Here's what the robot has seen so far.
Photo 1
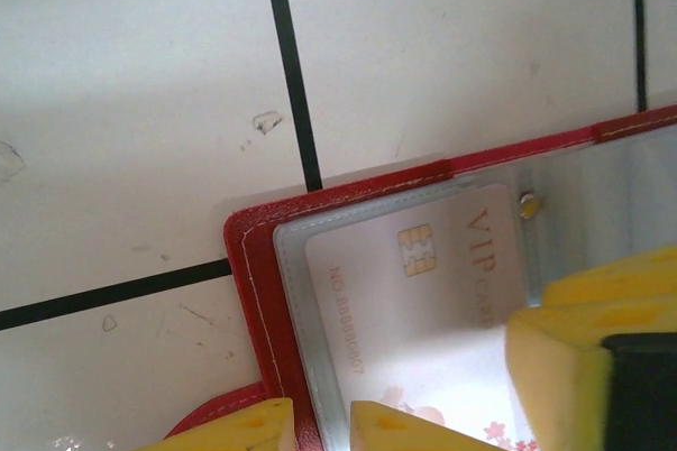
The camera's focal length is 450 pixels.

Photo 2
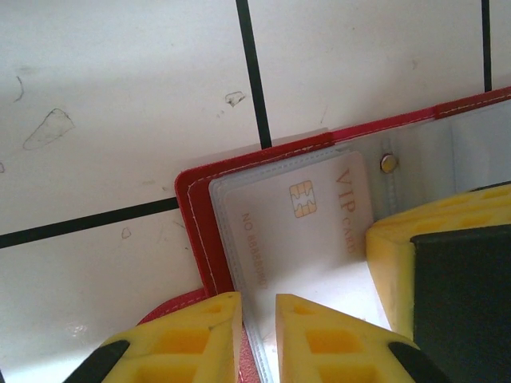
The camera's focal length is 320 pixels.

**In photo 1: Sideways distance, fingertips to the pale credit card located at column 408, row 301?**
0.8 inches right

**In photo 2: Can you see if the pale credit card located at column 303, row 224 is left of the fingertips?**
no

